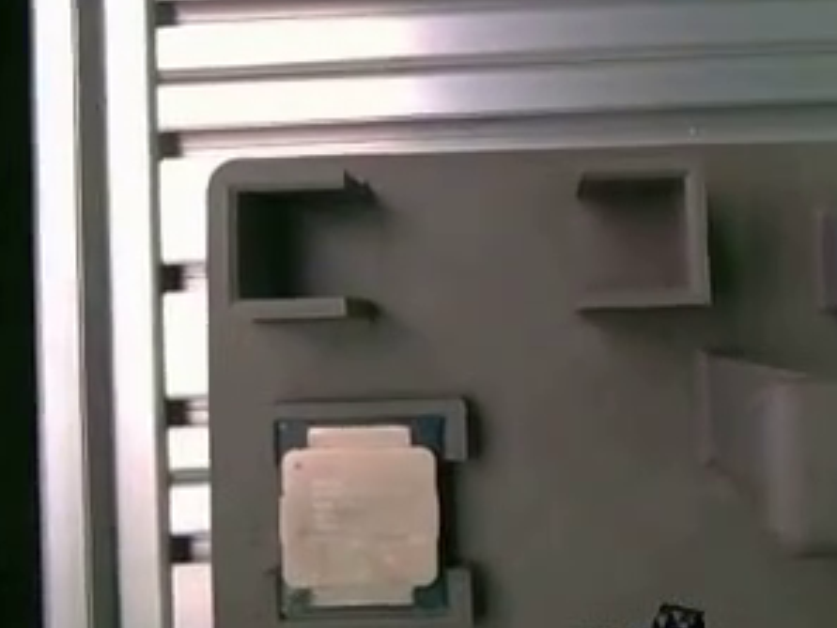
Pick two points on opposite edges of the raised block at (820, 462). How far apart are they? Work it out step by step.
Physical span ≈ 2.9 cm
Edge pixels: (820, 378), (820, 553)
Span in pixels = 553 − 378 = 175 px
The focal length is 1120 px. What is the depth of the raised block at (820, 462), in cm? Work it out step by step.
Distance from the camera = focal length × physical span / span in pixels = 1120 × 2.9 / 175 = 18.6 cm
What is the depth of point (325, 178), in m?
0.289
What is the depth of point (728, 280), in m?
0.328
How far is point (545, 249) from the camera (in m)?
0.326
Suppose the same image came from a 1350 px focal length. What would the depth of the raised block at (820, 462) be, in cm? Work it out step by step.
Distance from the camera = focal length × physical span / span in pixels = 1350 × 2.9 / 175 = 22.4 cm
